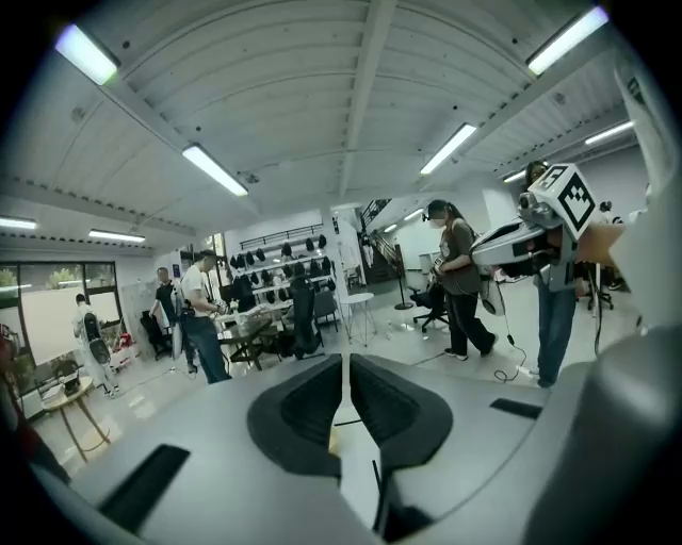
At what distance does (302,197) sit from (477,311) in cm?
417.1

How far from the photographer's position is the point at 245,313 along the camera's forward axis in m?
2.224

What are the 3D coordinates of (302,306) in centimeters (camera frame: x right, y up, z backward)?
(-40.3, -32.2, -153.8)

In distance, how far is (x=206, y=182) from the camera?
1900mm

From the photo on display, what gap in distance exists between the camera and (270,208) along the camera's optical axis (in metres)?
3.507

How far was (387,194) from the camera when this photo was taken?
11.848 ft

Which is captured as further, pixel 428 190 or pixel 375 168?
pixel 428 190

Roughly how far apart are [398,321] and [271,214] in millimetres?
3621

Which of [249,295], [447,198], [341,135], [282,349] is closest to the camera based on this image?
[282,349]

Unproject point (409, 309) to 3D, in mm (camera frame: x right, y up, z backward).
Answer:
(1382, -748, -3169)

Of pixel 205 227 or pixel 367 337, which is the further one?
pixel 205 227

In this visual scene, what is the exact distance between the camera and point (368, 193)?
357.0 cm

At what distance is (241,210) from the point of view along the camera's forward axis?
10.522 feet

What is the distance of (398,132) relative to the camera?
180.4cm

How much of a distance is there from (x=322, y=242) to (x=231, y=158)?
201.0 centimetres

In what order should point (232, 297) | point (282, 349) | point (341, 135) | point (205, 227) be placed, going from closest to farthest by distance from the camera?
point (282, 349)
point (341, 135)
point (232, 297)
point (205, 227)

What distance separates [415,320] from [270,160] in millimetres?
3391

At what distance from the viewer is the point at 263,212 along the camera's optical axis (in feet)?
11.513

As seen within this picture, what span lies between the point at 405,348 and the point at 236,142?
3382 millimetres

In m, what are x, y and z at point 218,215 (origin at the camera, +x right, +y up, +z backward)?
(-2.890, 1.351, -3.092)

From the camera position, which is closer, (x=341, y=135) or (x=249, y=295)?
(x=341, y=135)

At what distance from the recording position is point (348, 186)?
3321 millimetres

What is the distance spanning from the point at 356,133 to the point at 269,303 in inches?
127.19
